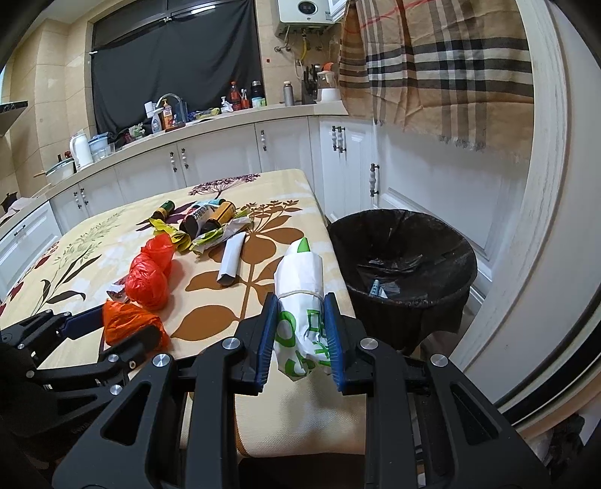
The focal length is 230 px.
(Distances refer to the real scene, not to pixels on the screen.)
Going straight from point (228, 100) to point (363, 289) covers 1692 millimetres.
The depth of point (122, 136) is 1276 millimetres.
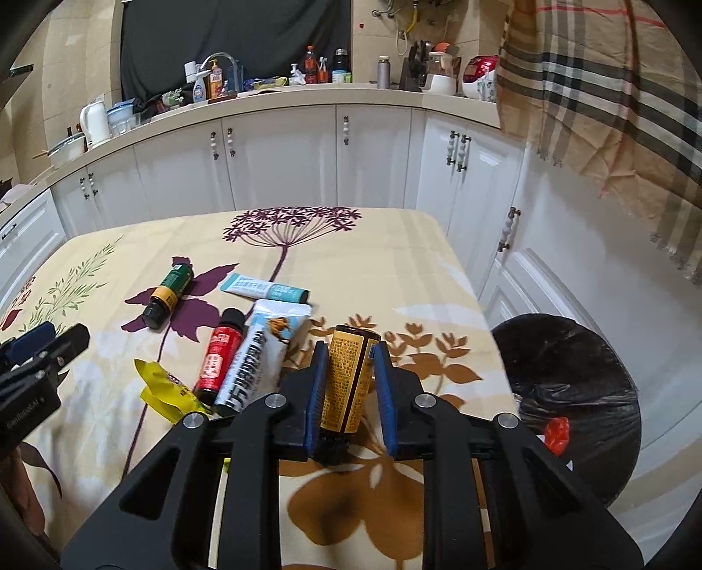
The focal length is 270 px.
Going straight from point (164, 403) to point (274, 424) covers 100 millimetres.
The depth of point (164, 403) is 115 millimetres.
